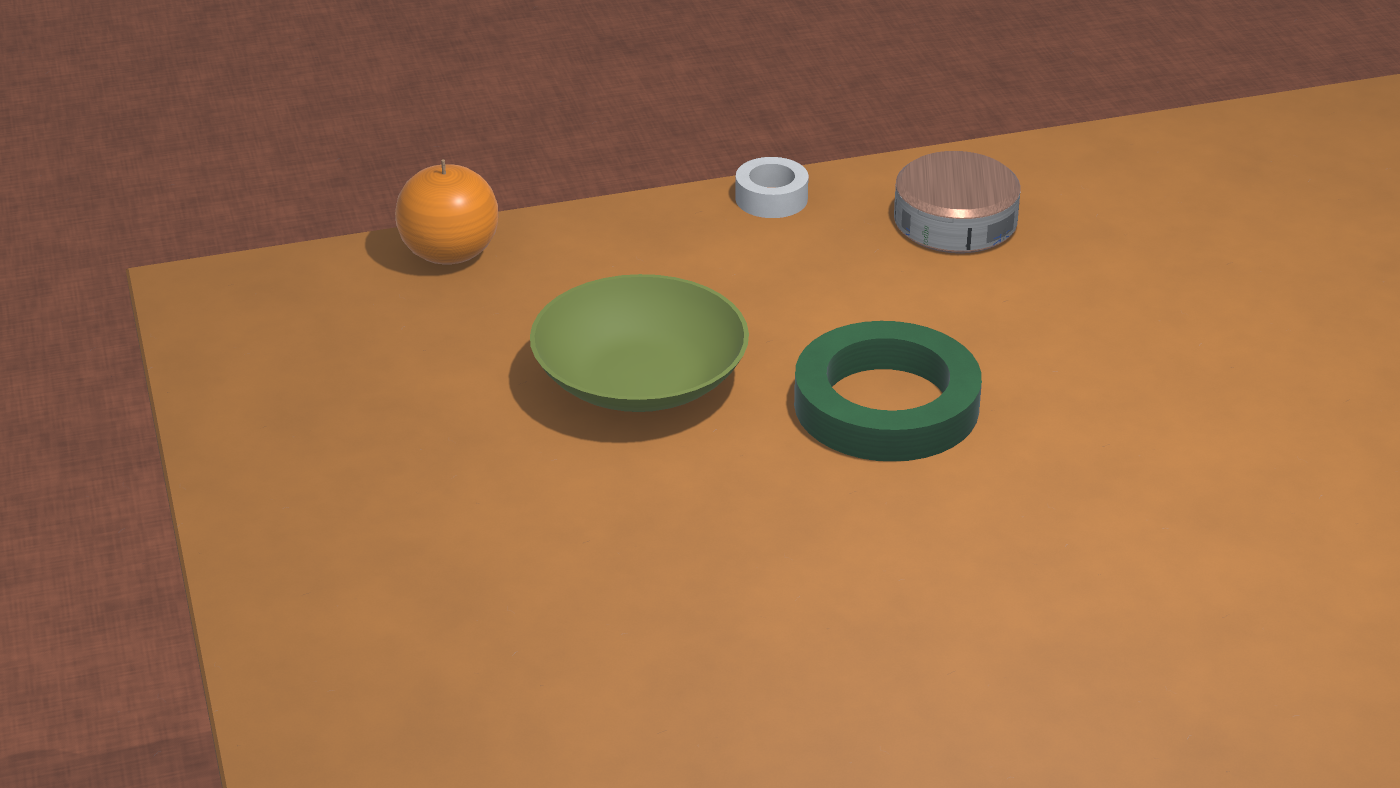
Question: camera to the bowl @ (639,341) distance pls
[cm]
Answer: 157

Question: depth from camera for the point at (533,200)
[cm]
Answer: 326

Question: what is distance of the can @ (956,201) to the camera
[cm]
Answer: 165

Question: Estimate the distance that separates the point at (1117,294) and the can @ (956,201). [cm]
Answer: 12

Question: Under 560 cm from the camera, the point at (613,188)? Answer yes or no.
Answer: yes

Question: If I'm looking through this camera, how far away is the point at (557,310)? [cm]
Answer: 156

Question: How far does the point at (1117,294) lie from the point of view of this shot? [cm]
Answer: 162

